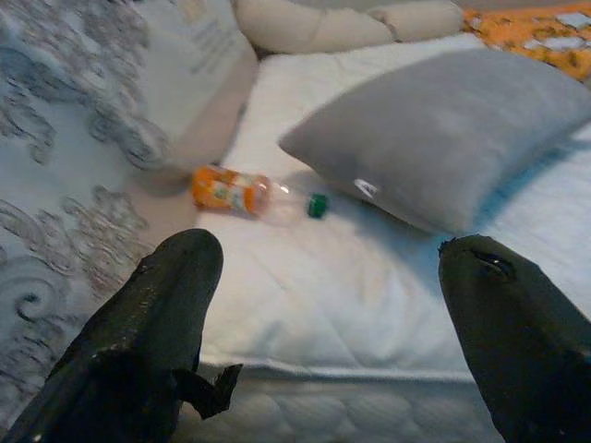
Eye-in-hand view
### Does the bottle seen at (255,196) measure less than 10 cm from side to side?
yes

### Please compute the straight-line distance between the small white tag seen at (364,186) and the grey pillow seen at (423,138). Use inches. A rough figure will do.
roughly 3 in

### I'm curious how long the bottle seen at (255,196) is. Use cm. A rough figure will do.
I'd guess 18 cm.

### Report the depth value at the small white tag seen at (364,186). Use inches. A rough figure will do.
16 in from the camera.

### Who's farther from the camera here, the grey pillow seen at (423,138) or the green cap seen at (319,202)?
It's the green cap.

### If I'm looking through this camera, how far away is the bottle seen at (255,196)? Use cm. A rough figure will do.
Approximately 48 cm.

